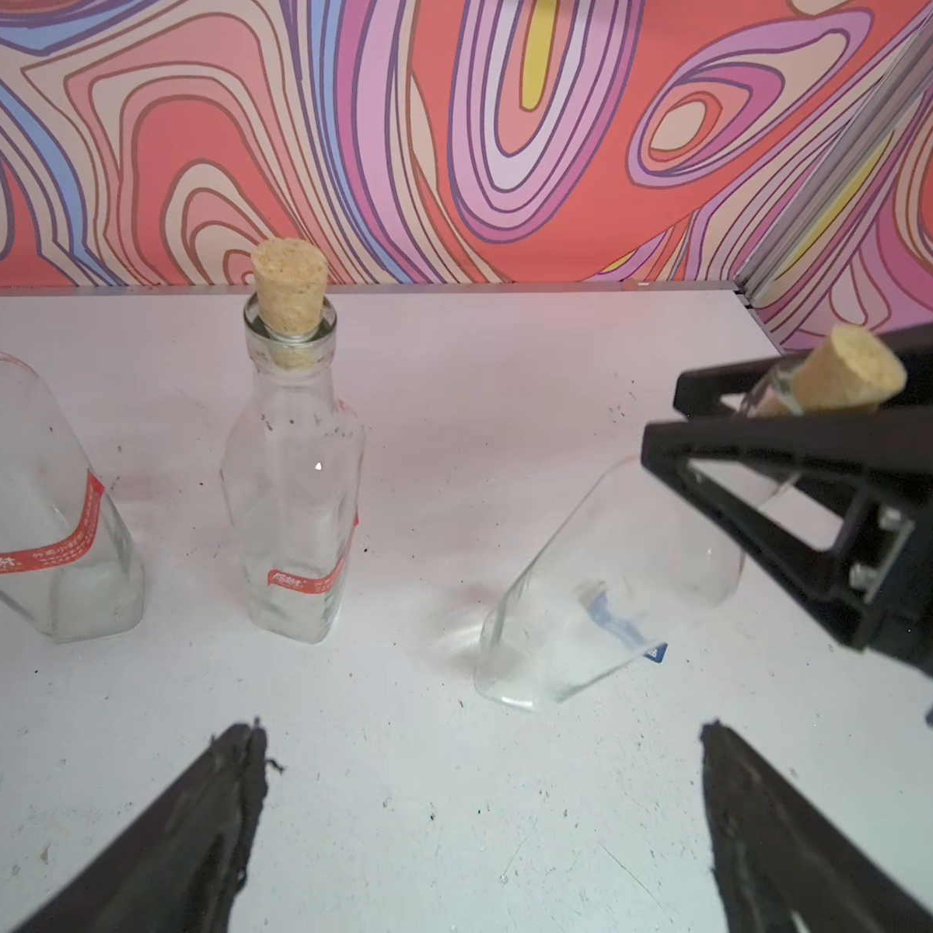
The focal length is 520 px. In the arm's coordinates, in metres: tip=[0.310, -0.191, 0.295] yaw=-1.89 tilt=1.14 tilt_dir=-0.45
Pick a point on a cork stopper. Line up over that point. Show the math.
Cork stopper: pixel (848, 371)
Where the gripper would land: (339, 845)
Offset right in the image ≈ 0.093 m
Offset up in the image ≈ 0.083 m
Image right, in the arm's axes = (cos(yaw), sin(yaw)) = (cos(-1.89), sin(-1.89)) = (-0.314, -0.949)
Image up, in the arm's axes = (-sin(yaw), cos(yaw)) = (0.949, -0.314)
Move = offset right · image right + offset up · image up = 0.093 · (-0.314, -0.949) + 0.083 · (0.949, -0.314) = (0.050, -0.114) m
Goal = tip + move = (0.310, -0.191) + (0.050, -0.114) = (0.360, -0.305) m
Distance to move = √(0.050² + (-0.114)²) = 0.124 m
Lined up to begin with (within 0.02 m)? 0.124 ≥ 0.02, so no
